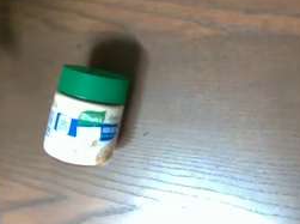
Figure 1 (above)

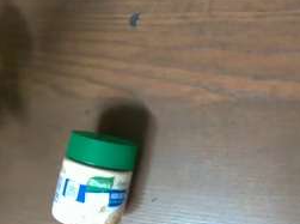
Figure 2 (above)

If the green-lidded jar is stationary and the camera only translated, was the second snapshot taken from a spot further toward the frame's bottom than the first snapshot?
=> No.
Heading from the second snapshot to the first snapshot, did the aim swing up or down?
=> Down.
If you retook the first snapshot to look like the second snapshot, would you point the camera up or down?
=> Up.
